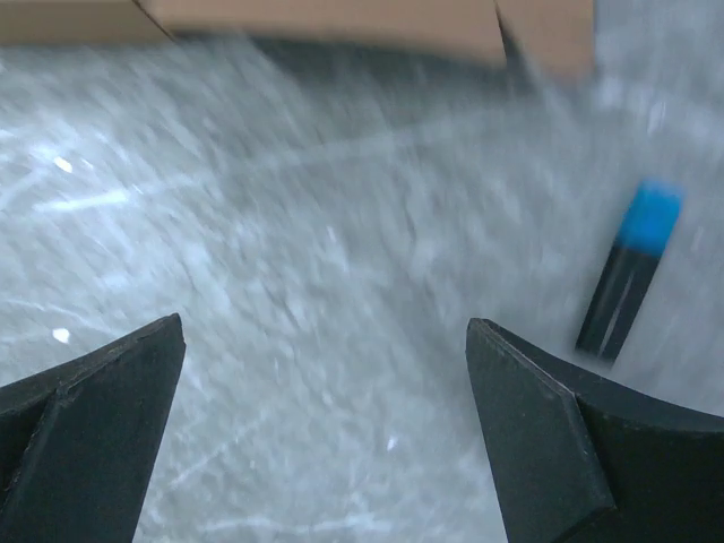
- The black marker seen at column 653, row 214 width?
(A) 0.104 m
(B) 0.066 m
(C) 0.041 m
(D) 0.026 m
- (D) 0.026 m
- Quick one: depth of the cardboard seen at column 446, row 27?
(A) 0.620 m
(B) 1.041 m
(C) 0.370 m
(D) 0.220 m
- (D) 0.220 m
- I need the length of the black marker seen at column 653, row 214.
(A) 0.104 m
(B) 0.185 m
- (A) 0.104 m
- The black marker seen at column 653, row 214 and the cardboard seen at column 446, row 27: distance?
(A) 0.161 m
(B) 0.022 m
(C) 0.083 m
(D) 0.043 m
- (A) 0.161 m
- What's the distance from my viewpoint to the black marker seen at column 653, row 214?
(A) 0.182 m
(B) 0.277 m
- (B) 0.277 m
